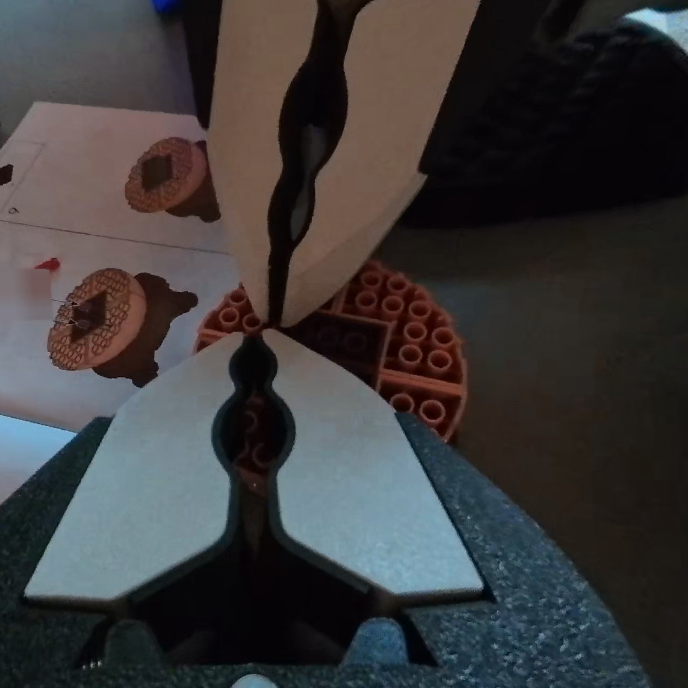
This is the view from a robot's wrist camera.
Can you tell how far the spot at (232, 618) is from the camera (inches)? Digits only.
6.0

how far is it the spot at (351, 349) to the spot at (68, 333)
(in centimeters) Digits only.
13.8

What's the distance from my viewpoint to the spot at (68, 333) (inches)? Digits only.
7.9

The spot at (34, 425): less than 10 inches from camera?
yes

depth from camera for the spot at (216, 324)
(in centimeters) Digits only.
15.4

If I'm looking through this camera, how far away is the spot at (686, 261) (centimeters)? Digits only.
24.5

